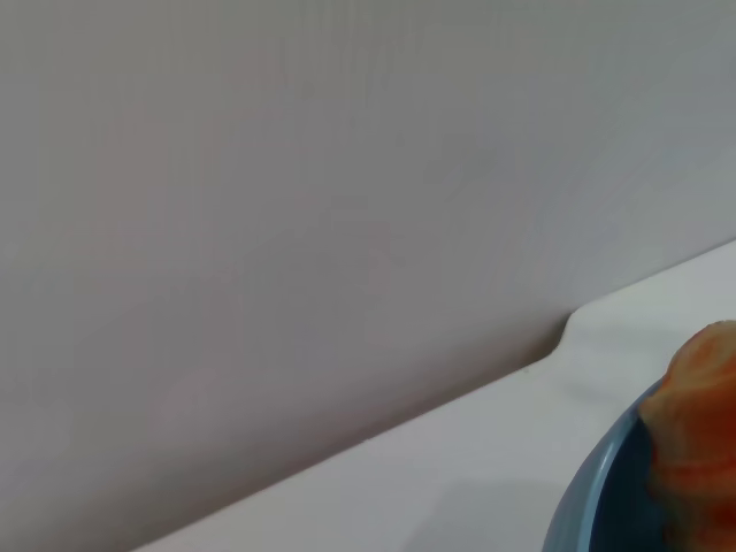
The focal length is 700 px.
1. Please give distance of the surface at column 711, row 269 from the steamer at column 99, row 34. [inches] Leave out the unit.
Not in view
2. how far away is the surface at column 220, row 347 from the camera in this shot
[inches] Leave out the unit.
11.7
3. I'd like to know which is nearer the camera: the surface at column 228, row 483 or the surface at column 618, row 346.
surface at column 228, row 483
